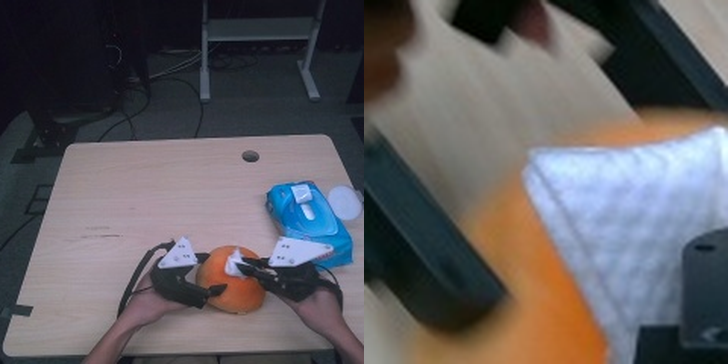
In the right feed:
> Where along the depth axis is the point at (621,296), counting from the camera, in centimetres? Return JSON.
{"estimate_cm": 10.0}
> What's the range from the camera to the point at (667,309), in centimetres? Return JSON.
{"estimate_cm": 10.1}
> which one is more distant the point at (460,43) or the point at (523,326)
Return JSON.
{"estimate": "point at (460,43)"}
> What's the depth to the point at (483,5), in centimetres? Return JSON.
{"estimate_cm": 19.6}
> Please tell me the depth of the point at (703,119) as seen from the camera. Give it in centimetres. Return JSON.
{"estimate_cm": 17.1}
